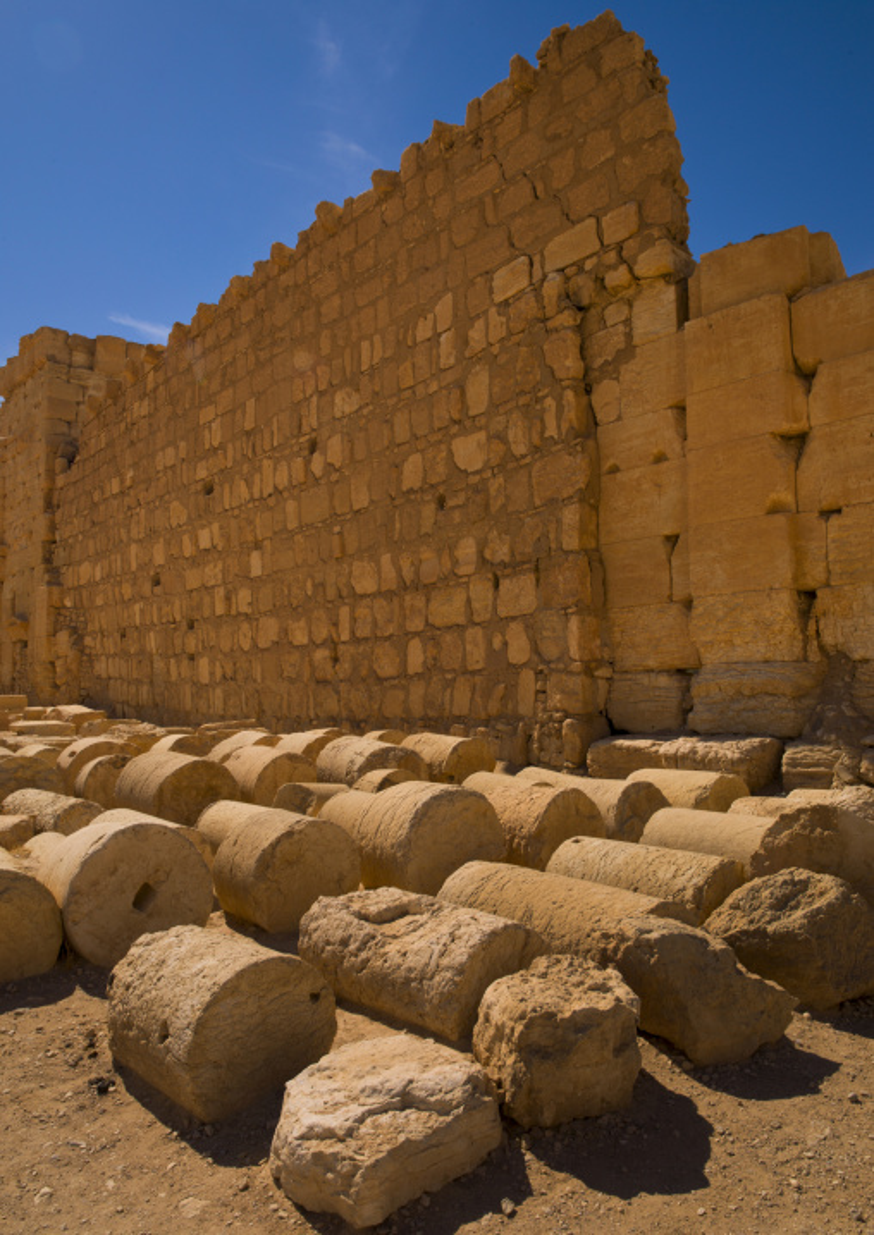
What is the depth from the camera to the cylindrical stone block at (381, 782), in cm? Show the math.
Opposite edges: (353, 789), (409, 771)
Real size across the view ~ 34.0 cm
Apparent size = sqrt((409 - 353)**2 + (789 - 771)**2) = 59 px
Focal length ~ 920 px
Depth = focal length * real size / apparent size = 920 * 34.0 / 59 = 530.2 cm
